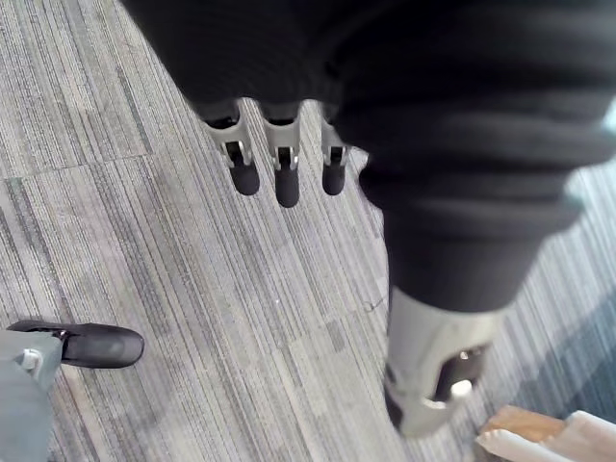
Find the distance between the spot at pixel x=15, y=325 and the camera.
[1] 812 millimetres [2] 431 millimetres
2
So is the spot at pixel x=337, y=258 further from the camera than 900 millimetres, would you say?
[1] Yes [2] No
2
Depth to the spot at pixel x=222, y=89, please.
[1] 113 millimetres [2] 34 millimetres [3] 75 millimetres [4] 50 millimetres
3
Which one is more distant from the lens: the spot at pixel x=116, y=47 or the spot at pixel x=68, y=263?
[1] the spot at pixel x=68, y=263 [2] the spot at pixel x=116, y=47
2
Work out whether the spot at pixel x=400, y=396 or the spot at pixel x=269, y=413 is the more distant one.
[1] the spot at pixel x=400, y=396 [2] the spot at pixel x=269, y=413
2
